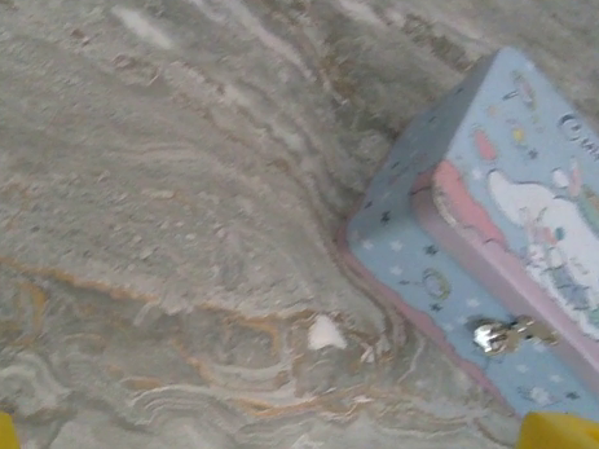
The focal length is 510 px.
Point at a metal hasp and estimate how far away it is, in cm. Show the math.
Position in the image: (494, 337)
Opposite edges: (474, 339), (553, 331)
Apparent size = √((553 − 474)² + (339 − 331)²) = 79 px
Real size ≈ 3.5 cm
Distance = focal length × real size / apparent size = 510 × 3.5 / 79 = 22.6 cm
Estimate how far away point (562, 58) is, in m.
0.446
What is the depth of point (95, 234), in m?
0.216
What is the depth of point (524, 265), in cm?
22.2
